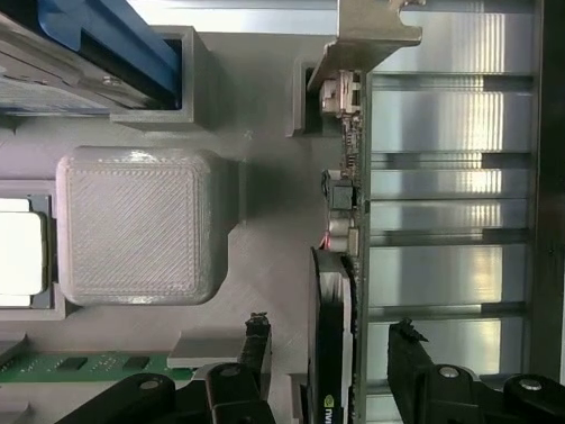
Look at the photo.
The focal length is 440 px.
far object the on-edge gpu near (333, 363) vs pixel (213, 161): The on-edge gpu near (333, 363).
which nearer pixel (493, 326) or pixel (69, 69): Pixel (69, 69).
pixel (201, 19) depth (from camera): 0.216 meters.
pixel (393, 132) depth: 0.221 meters.
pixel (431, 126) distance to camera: 0.220 meters.
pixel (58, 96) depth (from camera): 0.154 meters.
